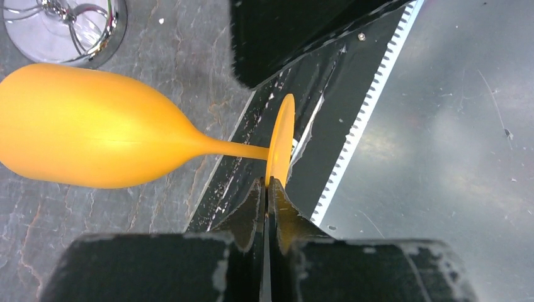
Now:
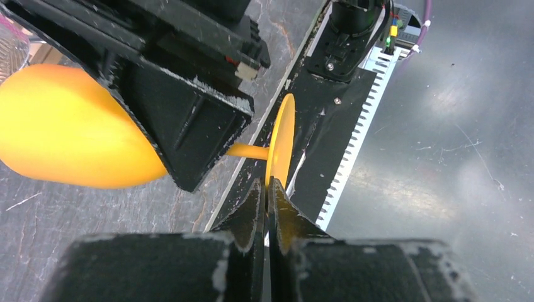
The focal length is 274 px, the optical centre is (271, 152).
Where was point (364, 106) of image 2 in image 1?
[389, 44]
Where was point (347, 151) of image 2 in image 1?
[368, 95]
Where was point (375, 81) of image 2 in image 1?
[403, 16]
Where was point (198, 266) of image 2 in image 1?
on the gripper
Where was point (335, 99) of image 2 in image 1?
[360, 35]
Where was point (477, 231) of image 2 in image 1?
[483, 178]
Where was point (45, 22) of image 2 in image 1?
moved
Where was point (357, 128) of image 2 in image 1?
[380, 69]
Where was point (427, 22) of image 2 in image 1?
out of view
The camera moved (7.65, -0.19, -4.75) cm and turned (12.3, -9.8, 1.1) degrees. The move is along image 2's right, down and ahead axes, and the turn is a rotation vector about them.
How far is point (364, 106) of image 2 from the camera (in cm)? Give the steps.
In image 1: (389, 44)
Lens distortion: small
Corrected for the turn = (389, 44) rotated by (-12.3, 9.8, -1.1) degrees = (438, 98)
Parallax in x = 438 - 364 = 74 px
Pixels from centre = 438 - 271 = 167 px
Depth = (focal length × move right - pixels from centre × move ahead) / parallax = (274 × 7.65 - 167 × (-4.75)) / 74 = (2096.1 - (-793.25)) / 74 = 2889.35 / 74 = 39.0 cm
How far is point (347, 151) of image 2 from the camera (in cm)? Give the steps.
In image 1: (368, 95)
Lens distortion: small
Corrected for the turn = (368, 95) rotated by (-12.3, 9.8, -1.1) degrees = (421, 150)
Parallax in x = 421 - 347 = 74 px
Pixels from centre = 421 - 271 = 150 px
Depth = (focal length × move right - pixels from centre × move ahead) / parallax = (274 × 7.65 - 150 × (-4.75)) / 74 = (2096.1 - (-712.5)) / 74 = 2808.6 / 74 = 38.0 cm
